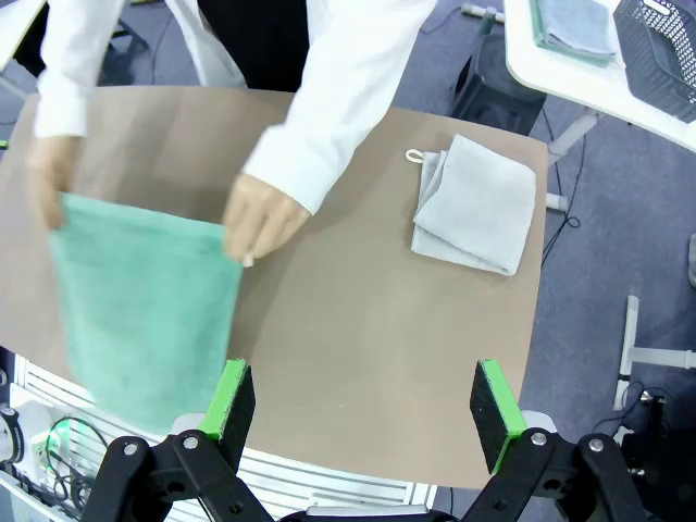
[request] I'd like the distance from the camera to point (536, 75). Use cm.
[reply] 64 centimetres.
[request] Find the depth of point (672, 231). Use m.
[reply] 1.47 metres.
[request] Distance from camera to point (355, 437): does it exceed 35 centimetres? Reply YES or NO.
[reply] YES.
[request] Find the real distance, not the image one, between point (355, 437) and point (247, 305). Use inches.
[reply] 10 inches.
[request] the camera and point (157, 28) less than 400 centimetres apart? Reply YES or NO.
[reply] YES.
